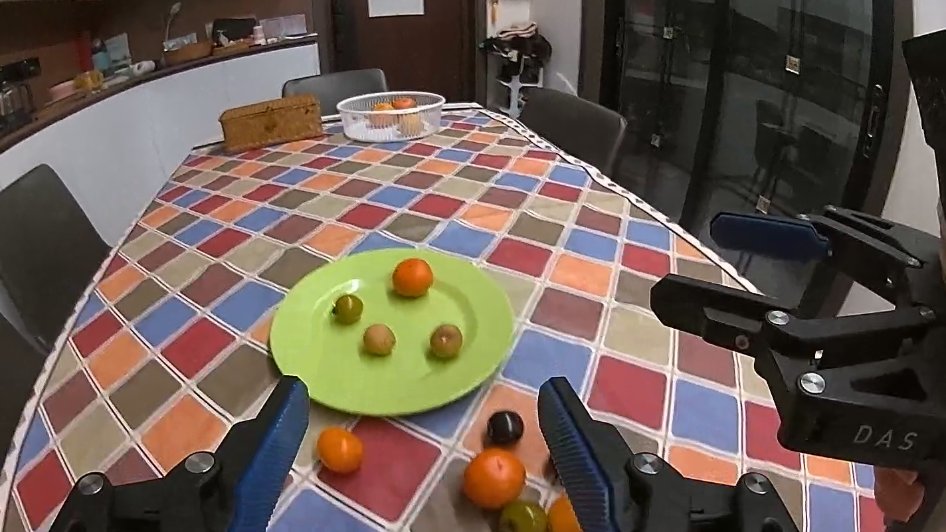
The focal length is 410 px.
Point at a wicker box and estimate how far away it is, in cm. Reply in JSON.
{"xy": [271, 129], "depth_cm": 90.3}
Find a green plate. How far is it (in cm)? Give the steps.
Position in the image: (474, 350)
Edges: (270, 332), (513, 332)
Span in the image = 513 - 270 = 243 px
Real span ~ 21.6 cm
Depth = focal length * real span / span in the image = 410 * 21.6 / 243 = 36.4 cm
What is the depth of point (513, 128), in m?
0.94
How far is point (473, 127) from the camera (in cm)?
96.2
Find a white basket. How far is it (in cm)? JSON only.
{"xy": [390, 116], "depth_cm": 82.3}
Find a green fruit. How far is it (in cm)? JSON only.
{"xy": [347, 309], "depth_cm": 37.1}
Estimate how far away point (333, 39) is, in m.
2.05
